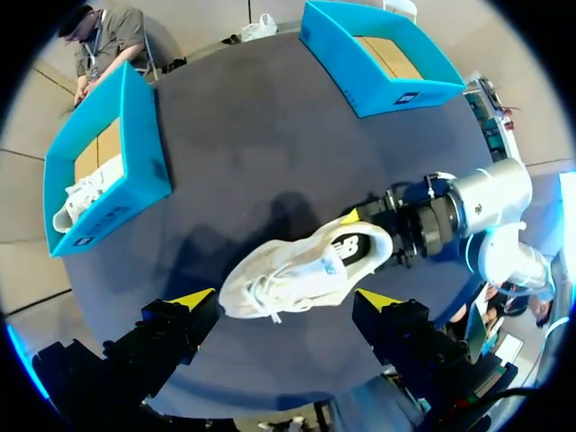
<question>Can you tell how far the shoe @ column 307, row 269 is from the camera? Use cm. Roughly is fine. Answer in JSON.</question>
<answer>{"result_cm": 24}</answer>
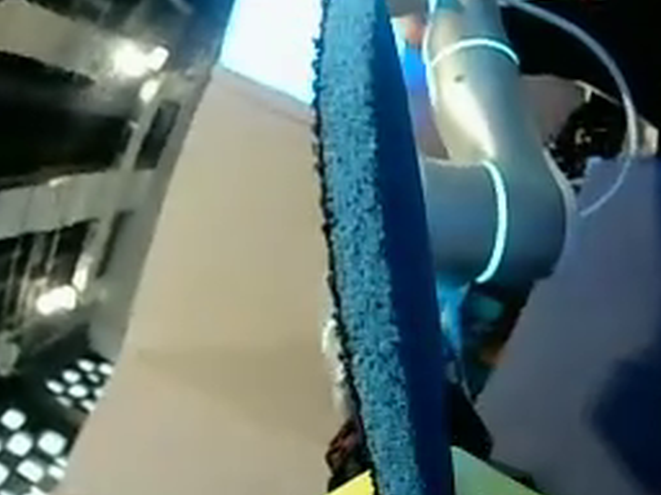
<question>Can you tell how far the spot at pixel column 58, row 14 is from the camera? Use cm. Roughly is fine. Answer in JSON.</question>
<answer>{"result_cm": 428}</answer>
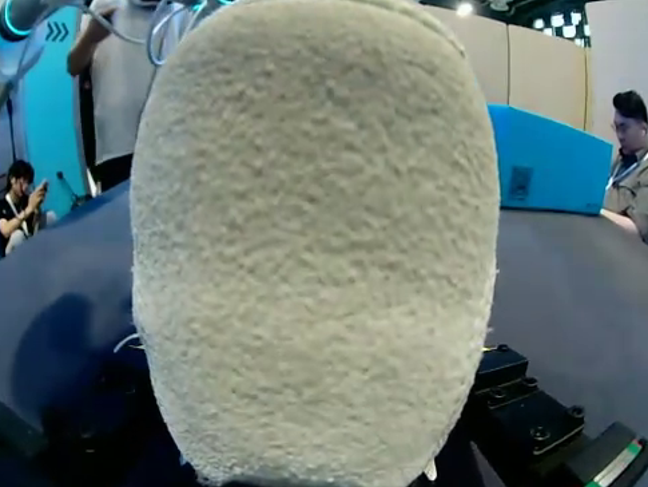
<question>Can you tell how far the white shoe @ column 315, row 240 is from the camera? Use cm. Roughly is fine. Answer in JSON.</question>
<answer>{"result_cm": 4}</answer>
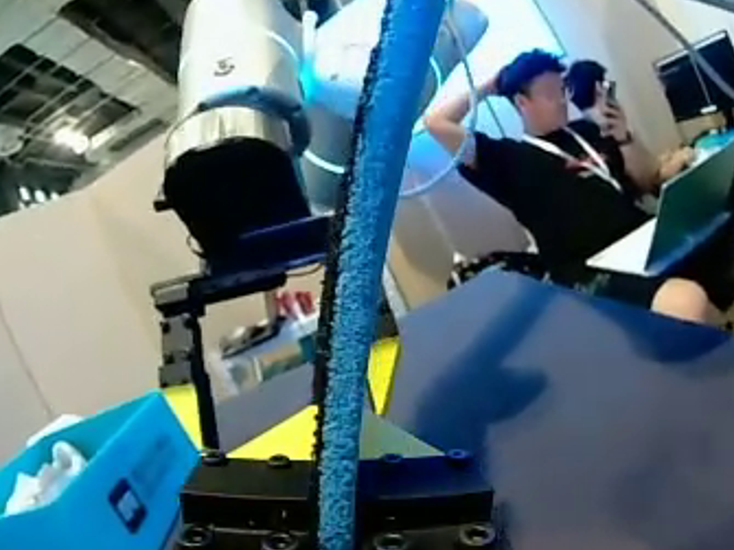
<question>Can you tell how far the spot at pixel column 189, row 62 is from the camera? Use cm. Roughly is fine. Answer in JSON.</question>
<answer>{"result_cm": 30}</answer>
